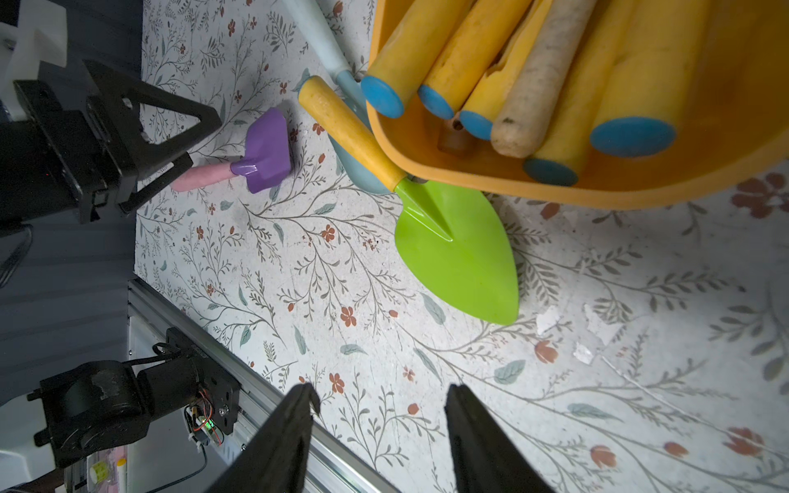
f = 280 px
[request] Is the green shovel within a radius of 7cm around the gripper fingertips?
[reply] nope
